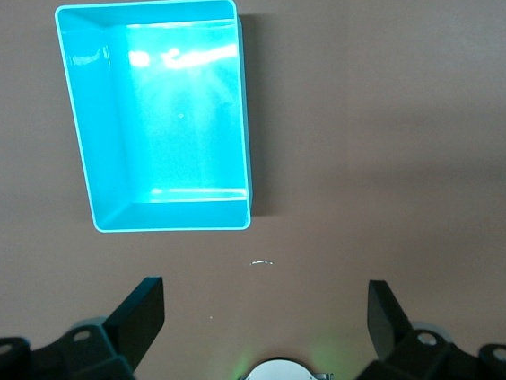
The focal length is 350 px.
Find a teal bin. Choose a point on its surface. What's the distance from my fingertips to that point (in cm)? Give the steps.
Where the fingertips would meet: at (266, 299), depth ≈ 16.4 cm
Teal bin: at (154, 67), depth ≈ 56.3 cm
Ahead = object depth − fingertip depth = 56.3 − 16.4 = 39.9 cm
Right of the fingertips ≈ -20.7 cm
Down from the fingertips ≈ -22.5 cm
Distance = √(ahead² + right² + down²) = √(39.9² + (-20.7)² + (-22.5)²) = 50.3 cm
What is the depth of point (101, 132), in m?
0.545
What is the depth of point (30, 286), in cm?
67.0
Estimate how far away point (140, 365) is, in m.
0.711
